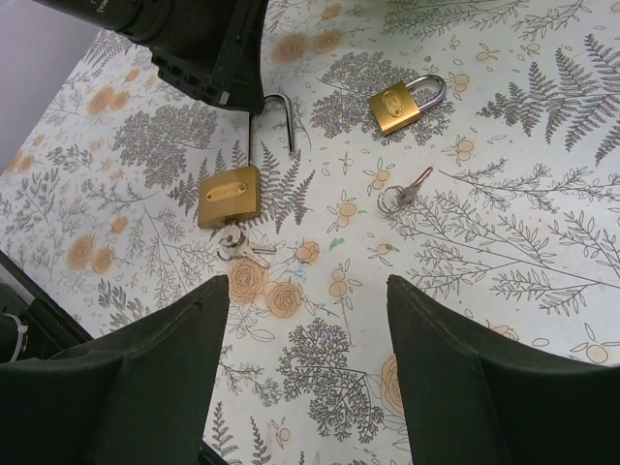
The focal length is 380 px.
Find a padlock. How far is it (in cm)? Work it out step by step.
Pixel: (394, 108)
Edges: (376, 117), (445, 82)
Span in the image = √((445 - 376)² + (117 - 82)²) = 77 px
Real span ≈ 5.8 cm
Depth = focal length × real span / span in the image = 380 × 5.8 / 77 = 28.6 cm
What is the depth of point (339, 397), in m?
0.242
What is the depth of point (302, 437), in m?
0.243
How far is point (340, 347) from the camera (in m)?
0.254
